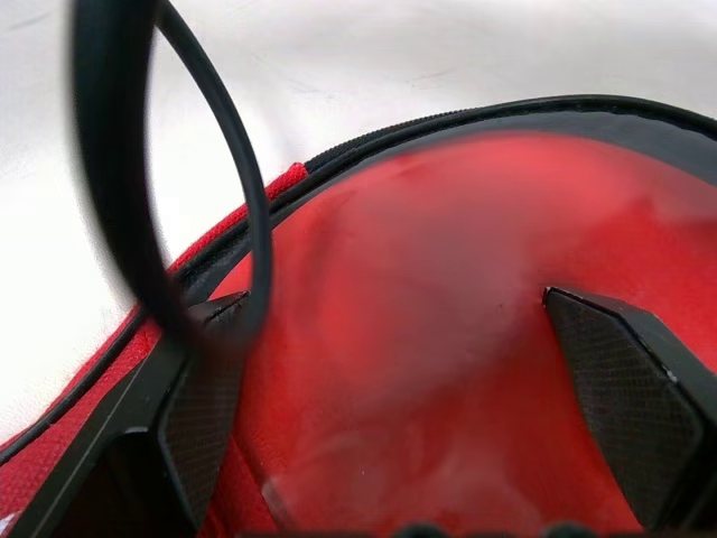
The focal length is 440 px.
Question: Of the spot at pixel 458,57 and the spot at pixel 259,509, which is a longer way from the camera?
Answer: spot at pixel 458,57

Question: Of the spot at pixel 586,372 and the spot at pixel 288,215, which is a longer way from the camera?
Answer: spot at pixel 288,215

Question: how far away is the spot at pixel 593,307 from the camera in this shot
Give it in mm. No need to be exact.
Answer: 81

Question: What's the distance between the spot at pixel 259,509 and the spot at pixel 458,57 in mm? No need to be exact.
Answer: 158

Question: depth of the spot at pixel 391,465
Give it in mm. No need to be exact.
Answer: 86

